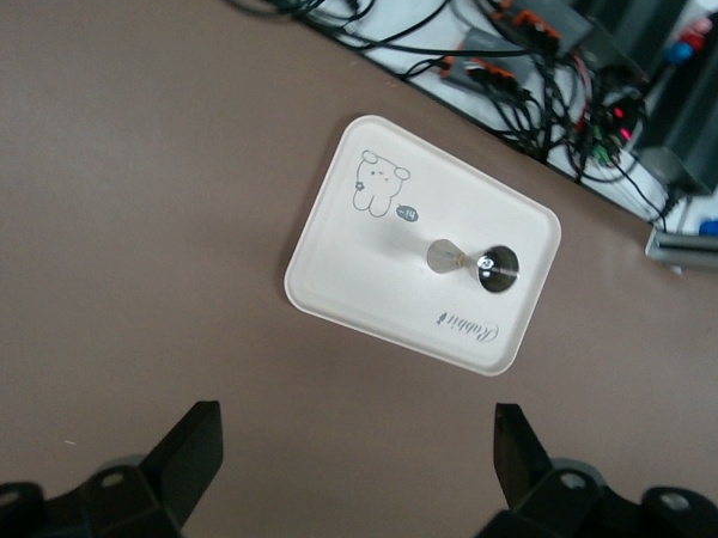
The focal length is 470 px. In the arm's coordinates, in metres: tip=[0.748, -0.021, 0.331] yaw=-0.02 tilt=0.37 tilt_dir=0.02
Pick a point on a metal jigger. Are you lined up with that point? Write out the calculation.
Metal jigger: at (496, 268)
Where the gripper would land: (260, 296)
Gap right in the image ≈ 0.202 m
Gap up in the image ≈ 0.028 m
Image right, in the arm's axes = (cos(yaw), sin(yaw)) = (cos(-0.02), sin(-0.02)) = (1.000, -0.020)
Image up, in the arm's axes = (-sin(yaw), cos(yaw)) = (0.020, 1.000)
Move = gap right × image right + gap up × image up = 0.202 × (1.000, -0.020) + 0.028 × (0.020, 1.000) = (0.203, 0.024) m
Goal = tip + move = (0.748, -0.021) + (0.203, 0.024) = (0.951, 0.003) m
Distance to move = √(0.203² + 0.024²) = 0.204 m
Lined up (within 0.02 m)? 0.204 ≥ 0.02, so no
